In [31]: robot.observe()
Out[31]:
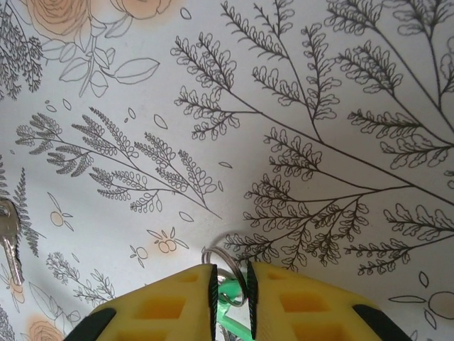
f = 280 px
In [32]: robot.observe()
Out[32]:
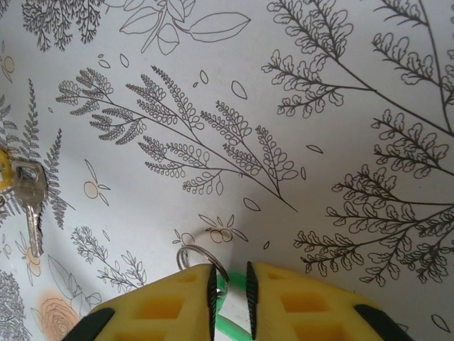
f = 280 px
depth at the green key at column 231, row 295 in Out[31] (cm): 11
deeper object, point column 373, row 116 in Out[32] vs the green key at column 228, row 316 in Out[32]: green key at column 228, row 316 in Out[32]
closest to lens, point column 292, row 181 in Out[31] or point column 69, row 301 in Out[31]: point column 292, row 181 in Out[31]
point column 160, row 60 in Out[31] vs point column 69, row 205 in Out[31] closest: point column 160, row 60 in Out[31]
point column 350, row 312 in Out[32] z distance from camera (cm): 6
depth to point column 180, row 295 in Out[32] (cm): 7
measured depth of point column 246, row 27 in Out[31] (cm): 8
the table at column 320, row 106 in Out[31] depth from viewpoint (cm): 8
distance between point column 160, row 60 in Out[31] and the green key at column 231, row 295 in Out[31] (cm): 9
